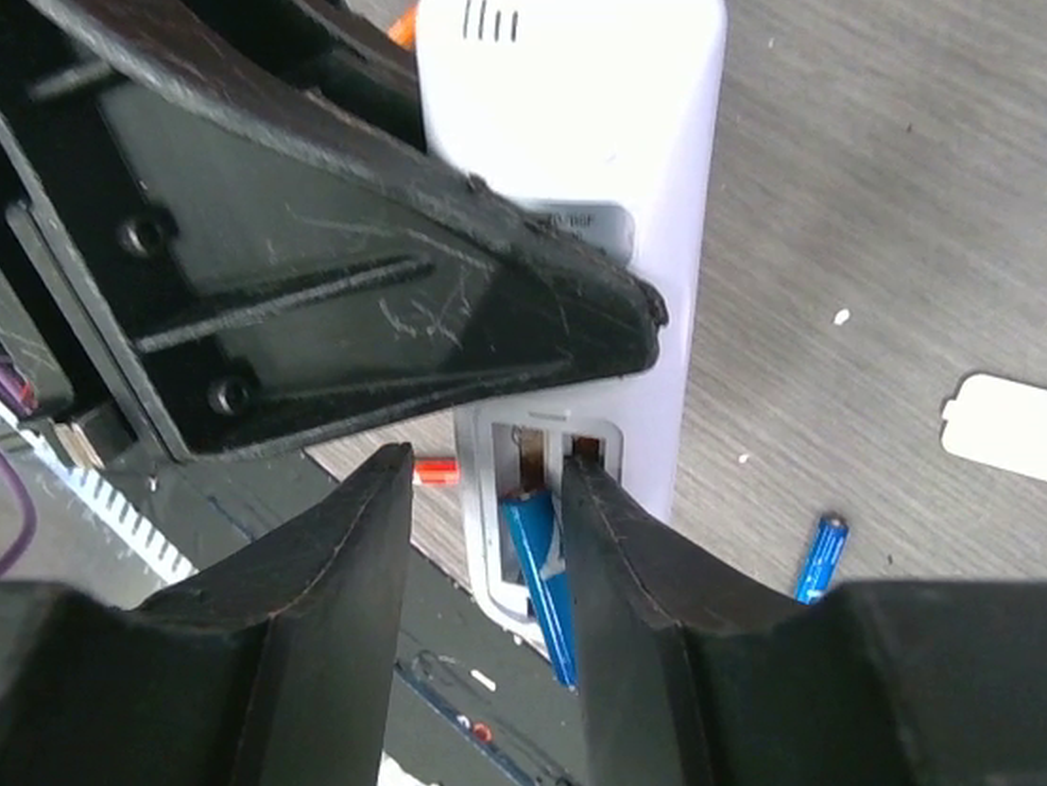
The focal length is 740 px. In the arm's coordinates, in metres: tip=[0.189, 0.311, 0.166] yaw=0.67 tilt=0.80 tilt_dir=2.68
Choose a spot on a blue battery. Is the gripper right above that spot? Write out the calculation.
Blue battery: at (530, 558)
Where the gripper would land: (484, 466)
Error right in the picture ≈ 0.012 m
Error up in the picture ≈ -0.016 m
Picture right, in the arm's axes = (cos(yaw), sin(yaw)) = (cos(0.67), sin(0.67)) = (0.784, 0.621)
Picture up, in the arm's axes = (-sin(yaw), cos(yaw)) = (-0.621, 0.784)
Move = error right × picture right + error up × picture up = 0.012 × (0.784, 0.621) + (-0.016) × (-0.621, 0.784) = (0.019, -0.005) m
Target = tip + move = (0.189, 0.311) + (0.019, -0.005) = (0.208, 0.306) m
Distance to move = √(0.019² + (-0.005)²) = 0.01965 m
Lined up (within 0.02 m)? 0.01965 < 0.02, so yes
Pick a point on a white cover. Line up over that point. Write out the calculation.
White cover: at (1025, 431)
Where the gripper would land: (484, 466)
Error right in the picture ≈ 0.124 m
Error up in the picture ≈ -0.013 m (as if seen from straight overhead; perspective puts the point's pixel above the landing spot)
Picture right, in the arm's axes = (cos(yaw), sin(yaw)) = (cos(0.67), sin(0.67)) = (0.784, 0.621)
Picture up, in the arm's axes = (-sin(yaw), cos(yaw)) = (-0.621, 0.784)
Move = error right × picture right + error up × picture up = 0.124 × (0.784, 0.621) + (-0.013) × (-0.621, 0.784) = (0.105, 0.067) m
Target = tip + move = (0.189, 0.311) + (0.105, 0.067) = (0.294, 0.378) m
Distance to move = √(0.105² + 0.067²) = 0.125 m
Lined up to begin with (within 0.02 m)? 0.125 ≥ 0.02, so no
